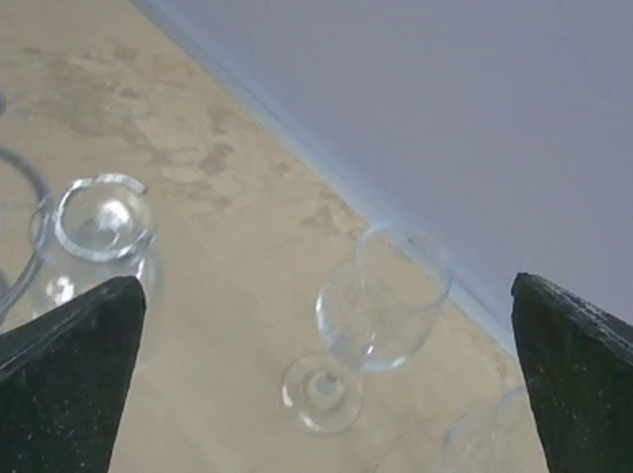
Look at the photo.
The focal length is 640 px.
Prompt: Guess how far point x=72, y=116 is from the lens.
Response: 25.3 inches

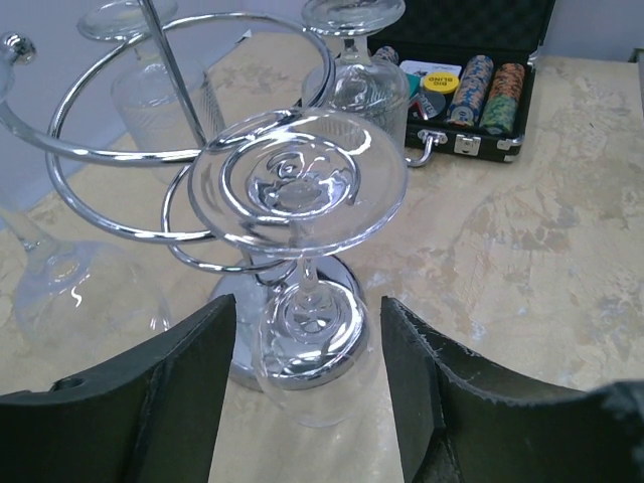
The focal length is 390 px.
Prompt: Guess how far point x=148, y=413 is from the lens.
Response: 2.9 inches

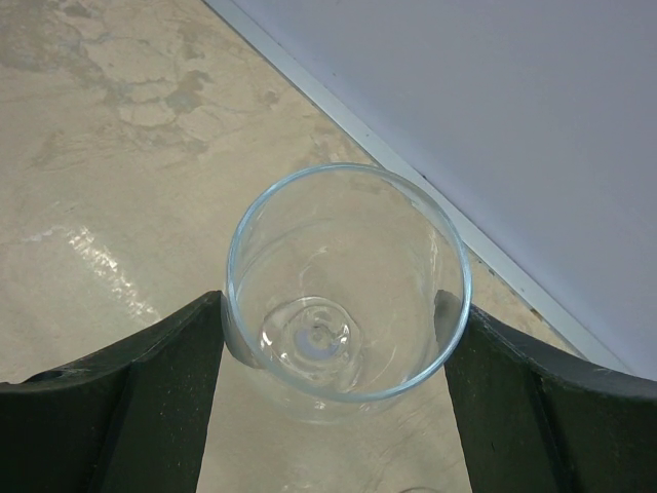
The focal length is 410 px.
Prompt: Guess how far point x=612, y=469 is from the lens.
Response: 2.2 inches

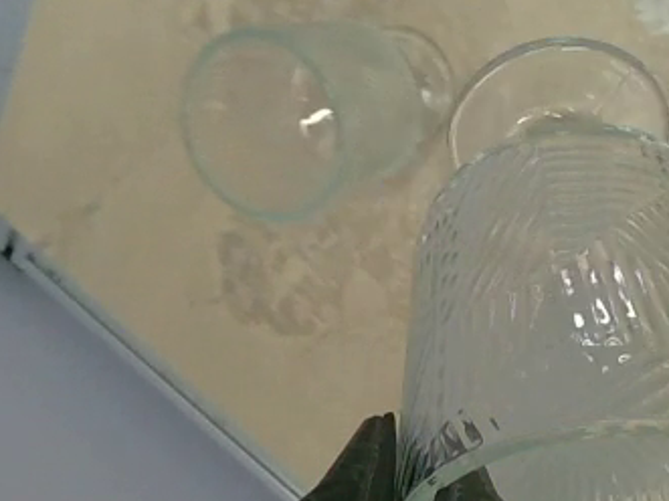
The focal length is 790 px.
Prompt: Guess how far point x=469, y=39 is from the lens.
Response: 13.9 inches

